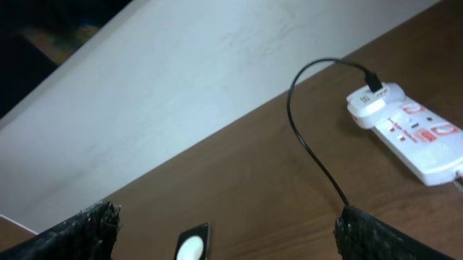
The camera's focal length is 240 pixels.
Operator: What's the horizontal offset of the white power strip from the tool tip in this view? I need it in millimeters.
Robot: Right by 232 millimeters
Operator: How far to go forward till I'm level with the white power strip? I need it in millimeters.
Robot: Around 182 millimeters
